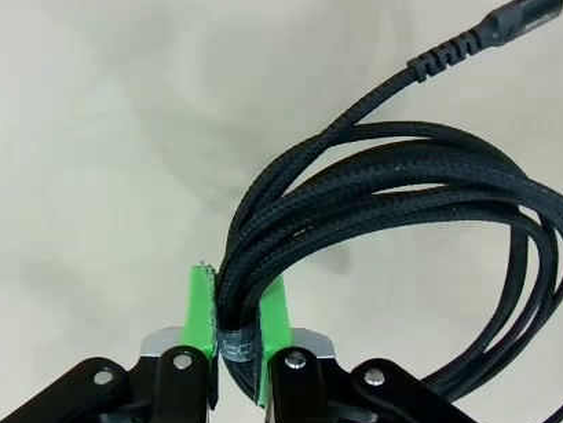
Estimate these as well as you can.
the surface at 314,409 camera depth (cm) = 9
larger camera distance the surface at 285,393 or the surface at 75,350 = surface at 75,350
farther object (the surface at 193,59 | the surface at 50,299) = surface at 50,299
